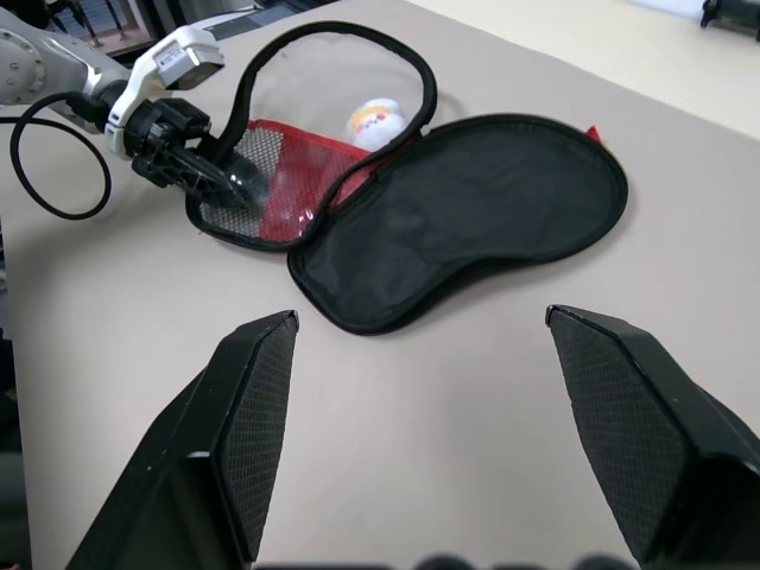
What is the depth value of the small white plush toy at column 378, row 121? About 0.416 meters.
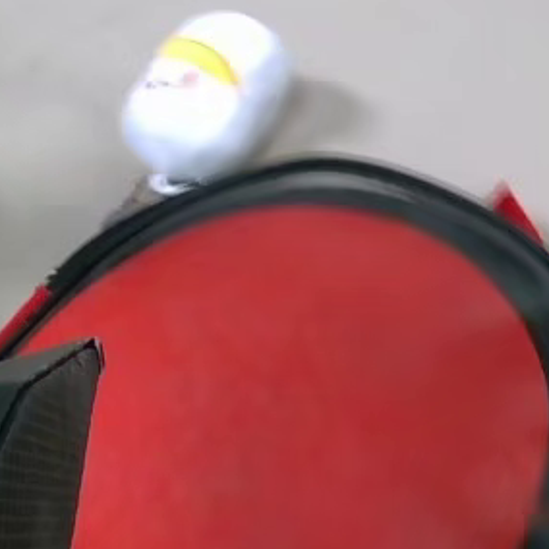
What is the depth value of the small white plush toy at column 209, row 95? About 0.276 meters.
